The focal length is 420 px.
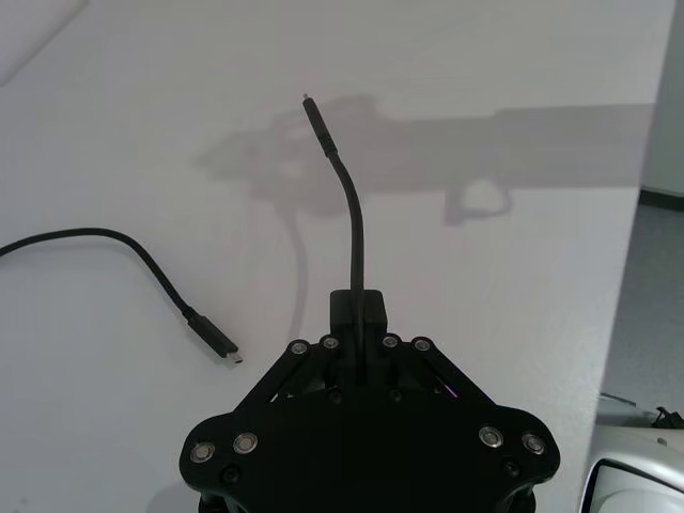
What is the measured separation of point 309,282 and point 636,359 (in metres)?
1.170

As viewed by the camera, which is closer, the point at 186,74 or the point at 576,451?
the point at 576,451

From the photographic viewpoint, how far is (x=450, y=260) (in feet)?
0.806

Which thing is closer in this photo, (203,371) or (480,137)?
(203,371)

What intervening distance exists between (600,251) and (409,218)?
11.3cm

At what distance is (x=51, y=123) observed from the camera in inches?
12.48

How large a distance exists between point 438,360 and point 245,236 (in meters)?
0.154

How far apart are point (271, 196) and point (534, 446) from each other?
0.215 m

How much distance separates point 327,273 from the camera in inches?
9.61

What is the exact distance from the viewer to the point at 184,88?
341mm

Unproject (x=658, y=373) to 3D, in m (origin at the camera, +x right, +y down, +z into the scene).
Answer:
(0.805, 0.292, 1.053)

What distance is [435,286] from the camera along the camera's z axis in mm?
236

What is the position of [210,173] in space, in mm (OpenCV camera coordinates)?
(-89, -58, 285)

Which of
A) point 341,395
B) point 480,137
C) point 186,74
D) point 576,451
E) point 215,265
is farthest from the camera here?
point 186,74

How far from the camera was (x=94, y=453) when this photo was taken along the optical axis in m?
0.194

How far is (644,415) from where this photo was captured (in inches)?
39.12

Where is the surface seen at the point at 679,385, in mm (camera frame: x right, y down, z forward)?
(842, 316, 1037)

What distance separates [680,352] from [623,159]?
1.106 m

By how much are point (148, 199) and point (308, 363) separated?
0.189 m

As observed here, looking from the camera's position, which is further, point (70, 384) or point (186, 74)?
point (186, 74)

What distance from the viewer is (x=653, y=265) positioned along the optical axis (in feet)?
4.028

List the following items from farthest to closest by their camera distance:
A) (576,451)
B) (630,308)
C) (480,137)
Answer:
(630,308), (480,137), (576,451)

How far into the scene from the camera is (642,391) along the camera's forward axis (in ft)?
3.377
